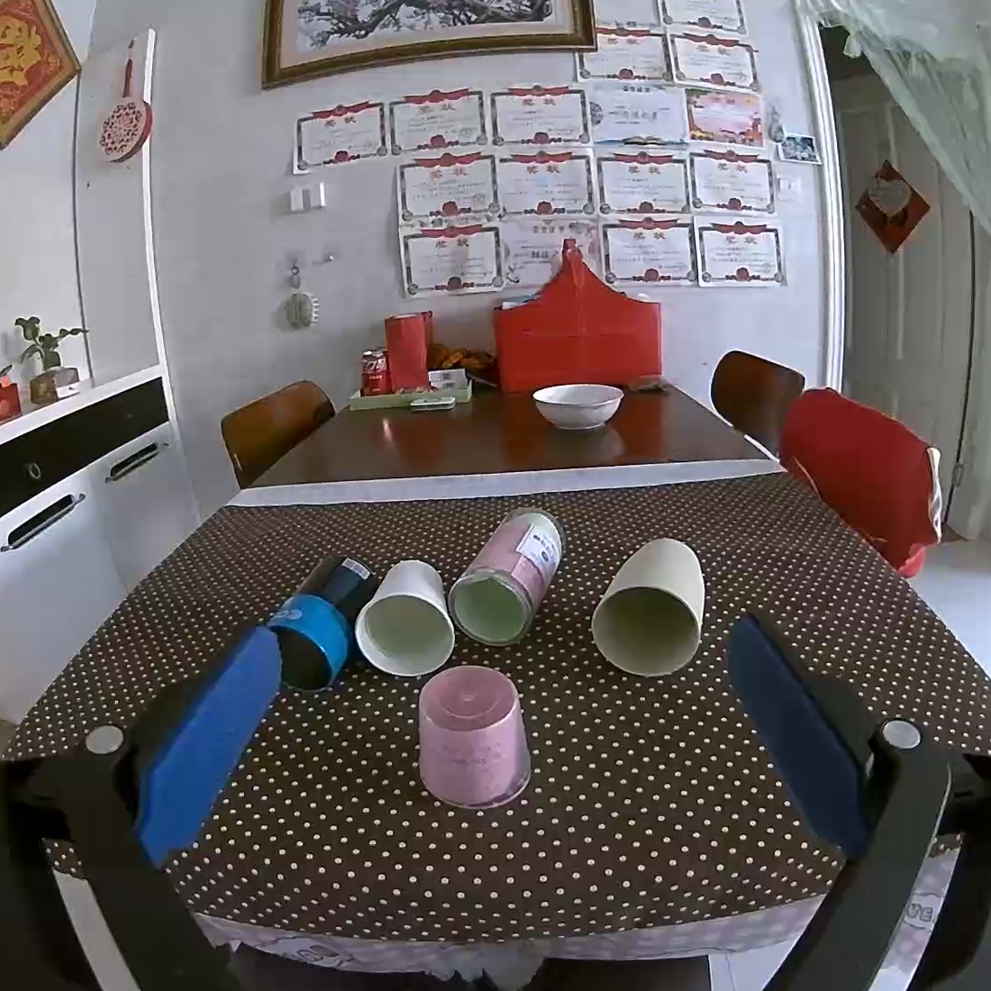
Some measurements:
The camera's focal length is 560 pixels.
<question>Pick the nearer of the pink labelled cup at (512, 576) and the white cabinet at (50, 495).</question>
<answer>The pink labelled cup is closer to the camera.</answer>
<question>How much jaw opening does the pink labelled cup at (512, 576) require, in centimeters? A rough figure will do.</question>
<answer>It measures about 7 cm.</answer>
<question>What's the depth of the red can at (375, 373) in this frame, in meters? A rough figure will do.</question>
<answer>It's 1.38 m away.</answer>
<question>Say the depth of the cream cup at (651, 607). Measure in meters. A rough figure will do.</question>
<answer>0.43 m from the camera.</answer>
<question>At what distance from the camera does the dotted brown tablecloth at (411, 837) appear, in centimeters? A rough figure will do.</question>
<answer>26 cm, roughly.</answer>
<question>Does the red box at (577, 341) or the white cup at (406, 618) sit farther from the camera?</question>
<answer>The red box lies farther out.</answer>
